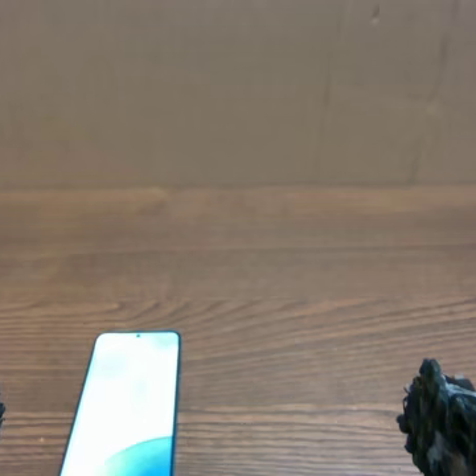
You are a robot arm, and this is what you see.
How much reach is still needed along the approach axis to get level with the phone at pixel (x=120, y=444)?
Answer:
Estimated 13.4 cm.
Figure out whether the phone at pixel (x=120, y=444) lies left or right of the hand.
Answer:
Left!
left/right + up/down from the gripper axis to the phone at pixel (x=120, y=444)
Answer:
Shift 6.3 cm left and 18.9 cm down.
